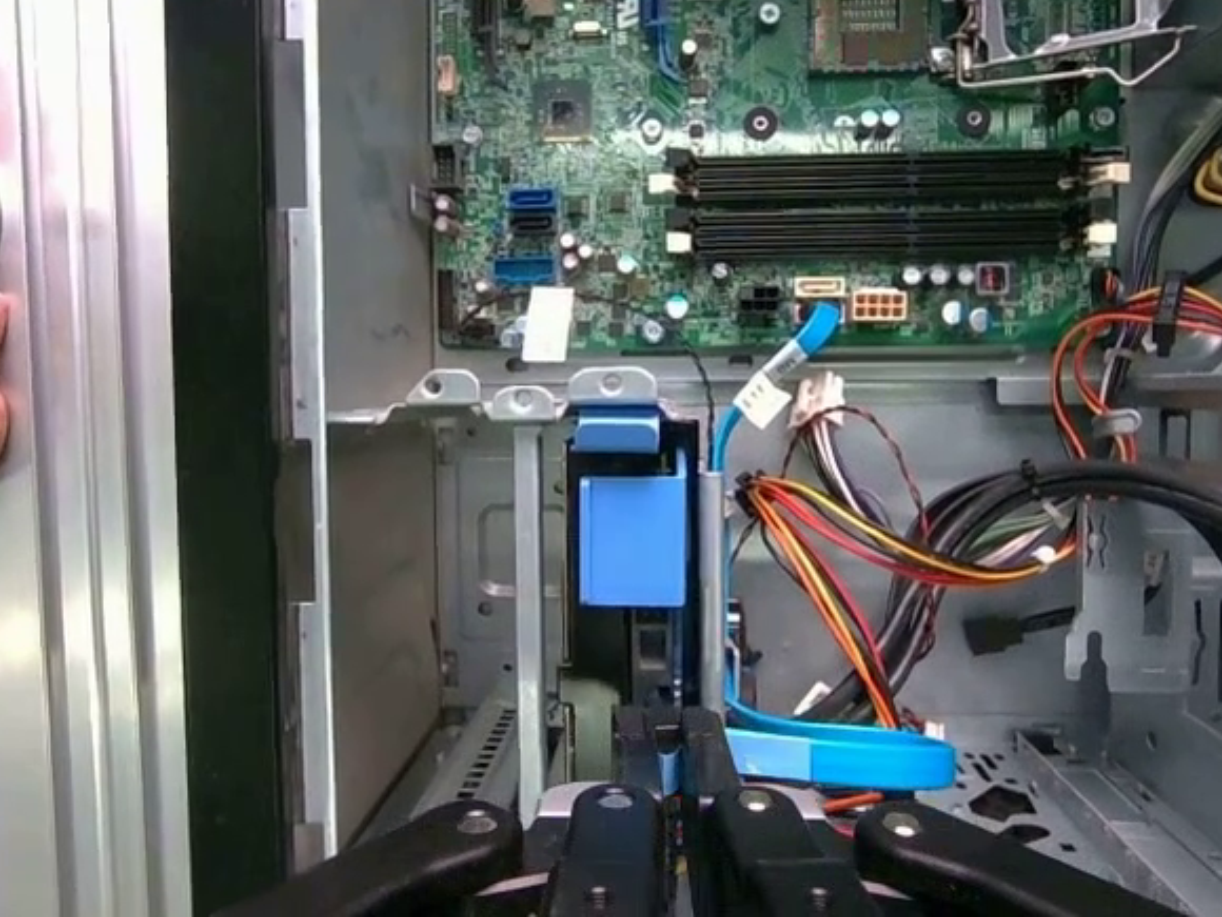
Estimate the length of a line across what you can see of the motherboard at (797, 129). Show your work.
Actual span ≈ 24.5 cm
Edge pixels: (435, 129), (1121, 129)
Span in pixels = 1121 - 435 = 686 px
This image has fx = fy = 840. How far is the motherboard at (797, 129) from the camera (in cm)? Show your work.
Depth = focal length * actual span / span in pixels = 840 * 24.5 / 686 = 30.0 cm
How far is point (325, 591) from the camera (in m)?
0.164
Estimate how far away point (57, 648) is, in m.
0.348
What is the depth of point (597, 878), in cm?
9.1
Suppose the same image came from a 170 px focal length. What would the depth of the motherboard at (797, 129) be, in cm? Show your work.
Depth = focal length * actual span / span in pixels = 170 * 24.5 / 686 = 6.1 cm
